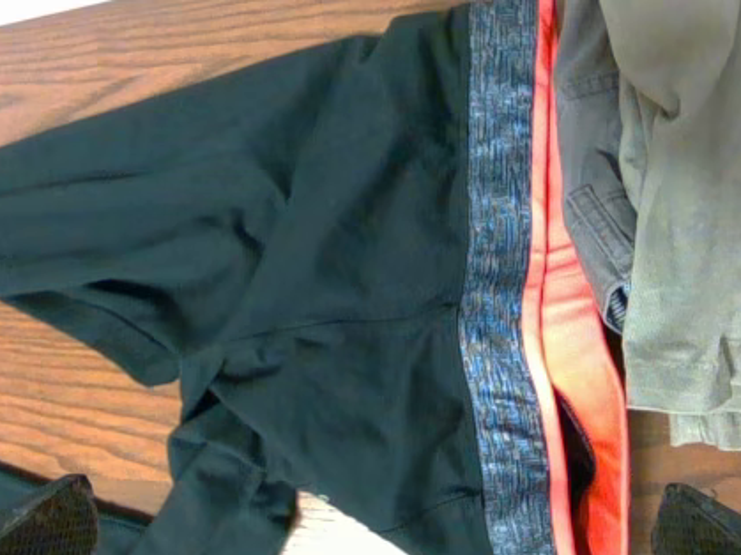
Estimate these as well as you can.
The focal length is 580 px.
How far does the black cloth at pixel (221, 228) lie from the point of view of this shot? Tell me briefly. Estimated at 38.5 cm.
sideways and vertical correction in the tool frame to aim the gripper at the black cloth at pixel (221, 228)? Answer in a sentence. It's 10.5 cm to the left and 3.6 cm down in the gripper's frame.
